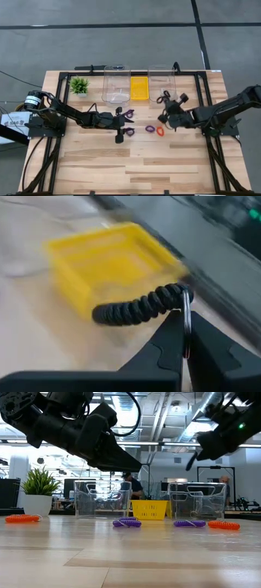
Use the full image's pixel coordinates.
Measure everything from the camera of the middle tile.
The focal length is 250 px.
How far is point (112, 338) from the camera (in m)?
0.284
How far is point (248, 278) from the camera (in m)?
1.956
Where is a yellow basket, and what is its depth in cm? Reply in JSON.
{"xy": [113, 264], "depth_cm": 36.8}
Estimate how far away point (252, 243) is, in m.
2.546
